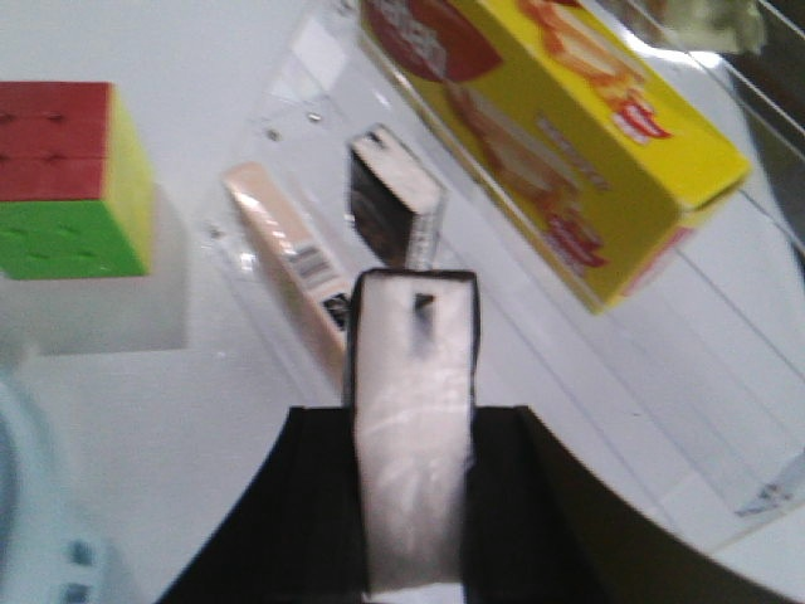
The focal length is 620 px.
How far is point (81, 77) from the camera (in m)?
0.503
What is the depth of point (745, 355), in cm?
46.1
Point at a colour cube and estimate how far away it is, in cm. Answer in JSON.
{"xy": [77, 183], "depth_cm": 35.0}
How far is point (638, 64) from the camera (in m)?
0.239
